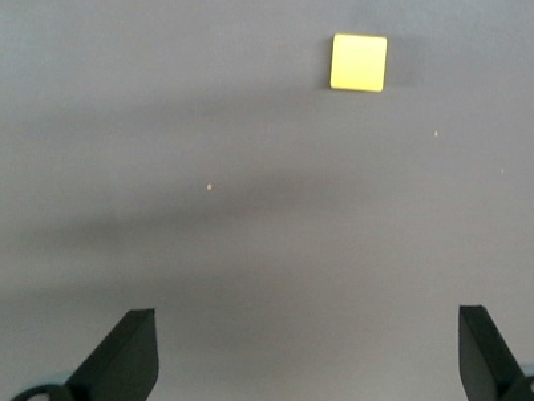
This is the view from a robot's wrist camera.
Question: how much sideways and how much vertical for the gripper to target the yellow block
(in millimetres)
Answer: right by 29 millimeters, up by 84 millimeters

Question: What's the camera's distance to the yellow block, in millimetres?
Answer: 477 millimeters

